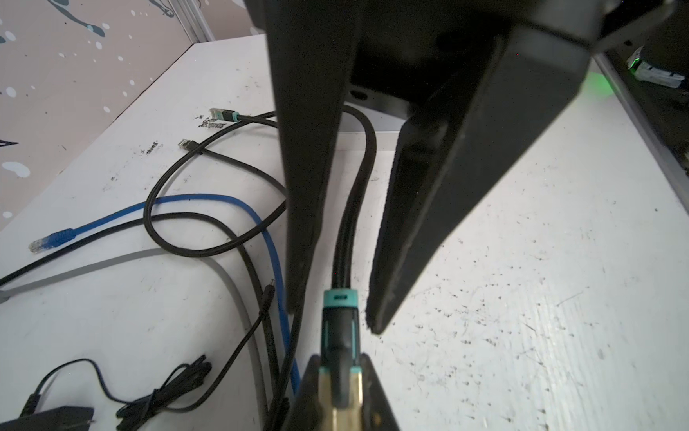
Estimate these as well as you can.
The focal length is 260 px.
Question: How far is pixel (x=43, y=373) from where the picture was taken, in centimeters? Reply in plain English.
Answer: The distance from the camera to pixel (x=43, y=373) is 21.2 centimeters.

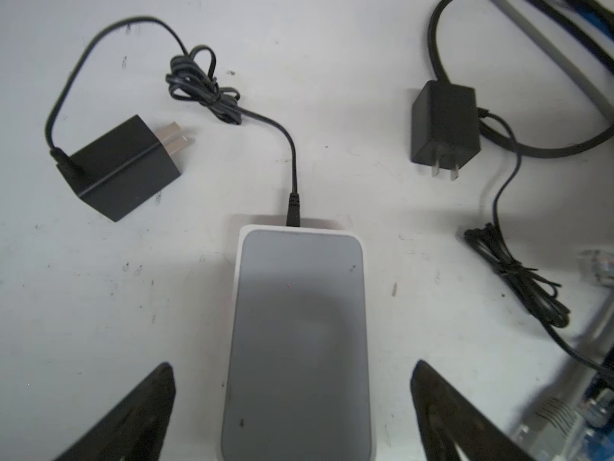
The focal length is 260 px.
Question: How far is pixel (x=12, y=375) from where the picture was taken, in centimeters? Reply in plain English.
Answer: The distance from the camera to pixel (x=12, y=375) is 12.4 centimeters.

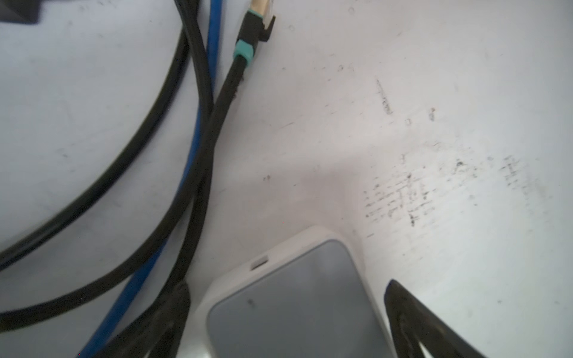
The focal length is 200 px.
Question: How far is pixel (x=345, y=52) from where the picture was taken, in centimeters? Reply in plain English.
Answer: The distance from the camera to pixel (x=345, y=52) is 11.6 centimeters.

